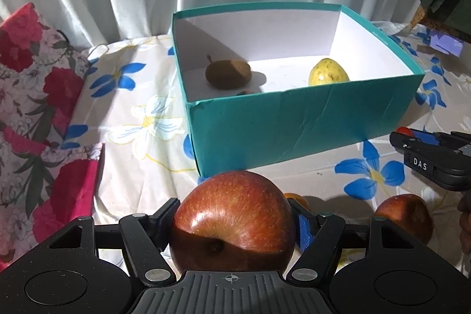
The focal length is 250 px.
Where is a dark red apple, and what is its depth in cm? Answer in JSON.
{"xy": [234, 222], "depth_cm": 9.9}
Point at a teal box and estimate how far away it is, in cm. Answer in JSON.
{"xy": [288, 120], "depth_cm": 22.5}
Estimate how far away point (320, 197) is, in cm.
25.4
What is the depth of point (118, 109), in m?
0.343
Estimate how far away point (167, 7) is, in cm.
43.8
